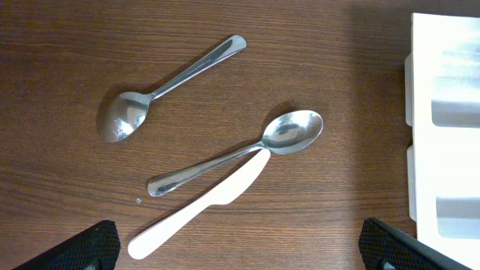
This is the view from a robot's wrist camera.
gap between jaw tips and the spoon near (292, 131)? Measure in inches.

7.7 in

The pale plastic knife near (151, 238) within 3 in of the fingers' ends?

No

